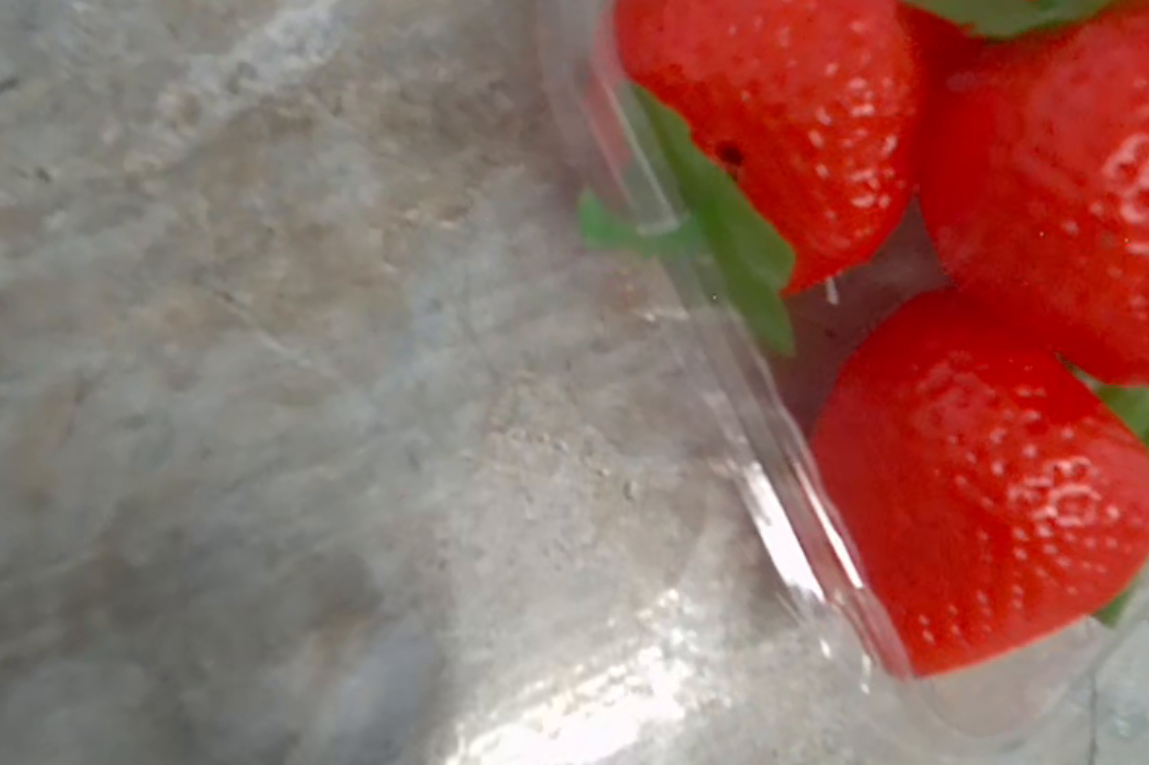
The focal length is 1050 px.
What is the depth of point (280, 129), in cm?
12.6
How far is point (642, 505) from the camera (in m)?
0.141
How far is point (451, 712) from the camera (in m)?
0.128
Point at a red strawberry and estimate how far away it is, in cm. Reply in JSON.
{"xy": [989, 481], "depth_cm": 11.9}
